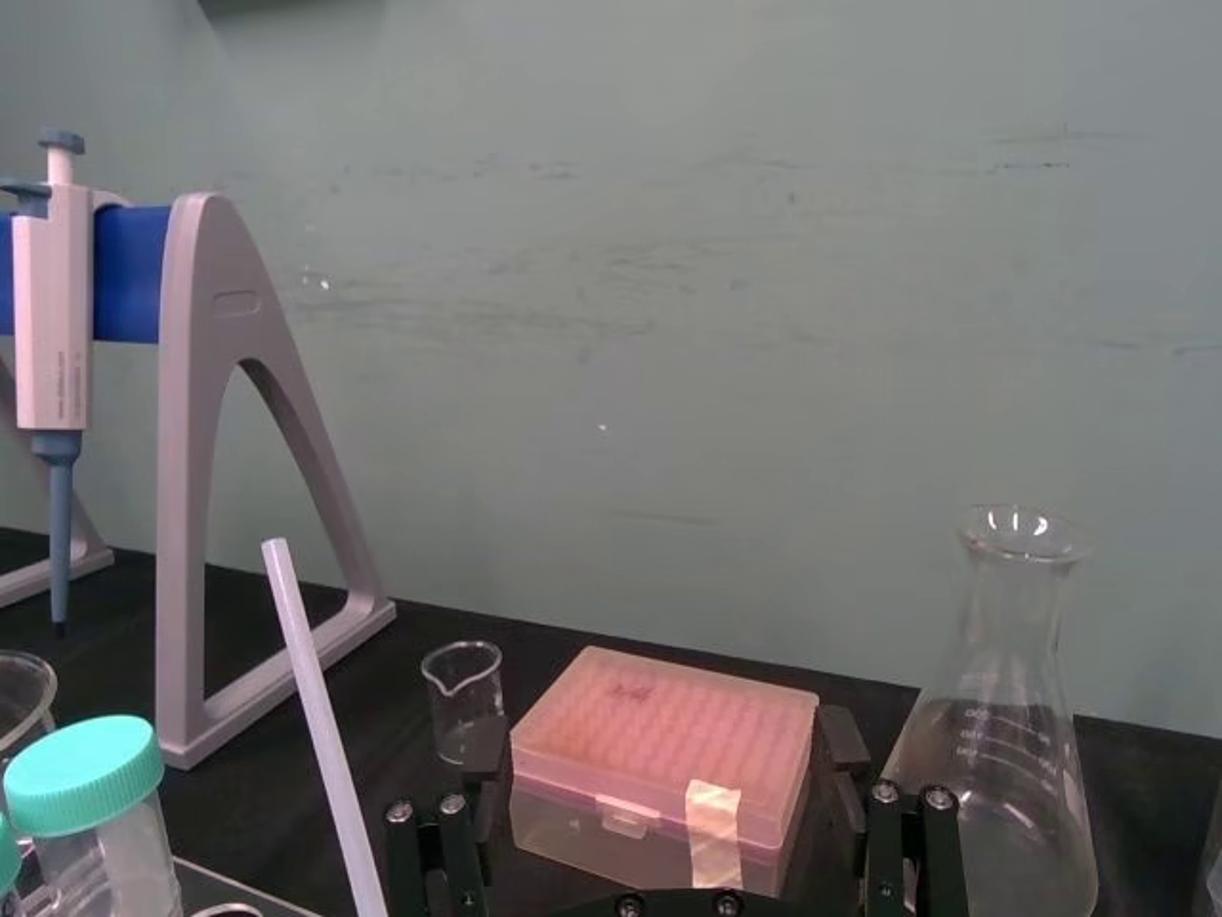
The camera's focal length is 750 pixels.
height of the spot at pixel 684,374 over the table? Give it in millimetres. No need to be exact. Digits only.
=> 108
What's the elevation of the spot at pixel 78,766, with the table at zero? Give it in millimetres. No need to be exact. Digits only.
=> 129
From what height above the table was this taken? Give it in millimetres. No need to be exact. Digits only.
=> 262
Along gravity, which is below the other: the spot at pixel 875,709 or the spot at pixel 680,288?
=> spot at pixel 875,709
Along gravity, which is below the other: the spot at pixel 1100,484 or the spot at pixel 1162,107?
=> spot at pixel 1100,484
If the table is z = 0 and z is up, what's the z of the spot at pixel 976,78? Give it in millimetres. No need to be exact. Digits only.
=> 332
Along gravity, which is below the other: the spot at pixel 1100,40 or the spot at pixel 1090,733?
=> spot at pixel 1090,733
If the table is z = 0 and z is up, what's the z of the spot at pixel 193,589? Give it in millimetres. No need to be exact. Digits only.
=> 90
